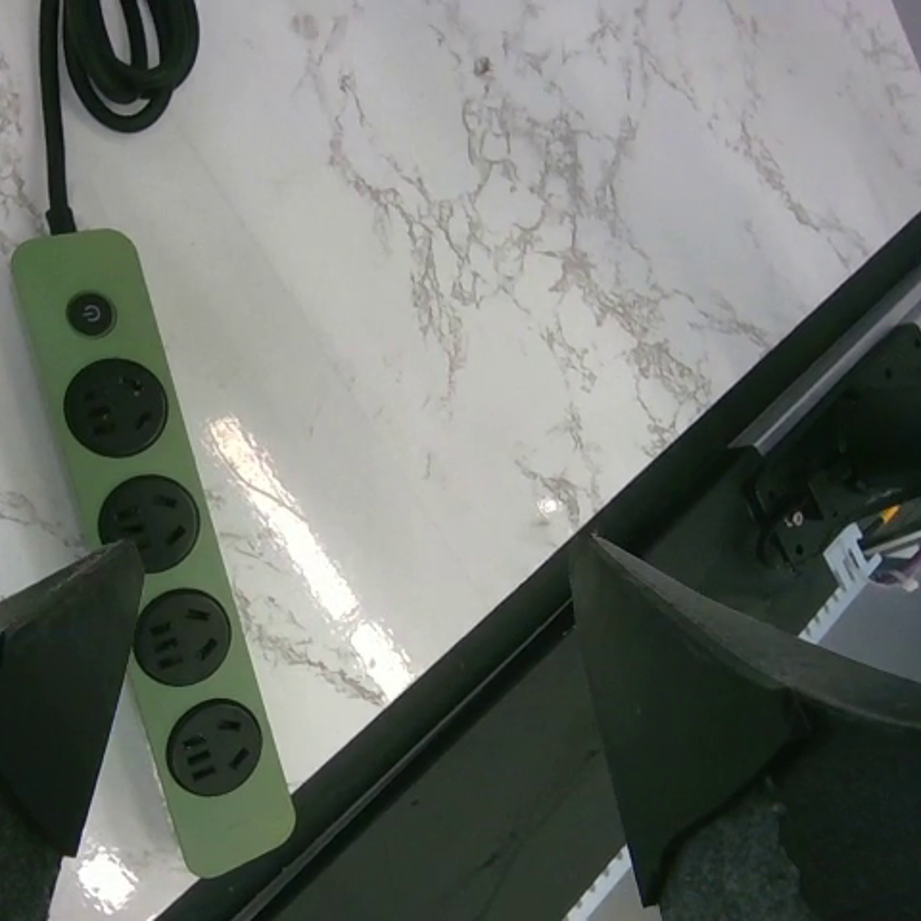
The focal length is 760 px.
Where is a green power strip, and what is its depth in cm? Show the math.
Location: (83, 296)
Opposite edges: (65, 235), (244, 862)
Size in pixels = sqrt((244 - 65)^2 + (862 - 235)^2) = 652 px
Physical size: about 24.6 cm
Distance from the camera = focal length * physical size / size in pixels = 760 * 24.6 / 652 = 28.7 cm
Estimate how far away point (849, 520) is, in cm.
46.4
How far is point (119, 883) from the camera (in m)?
0.30
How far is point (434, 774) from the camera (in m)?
0.35
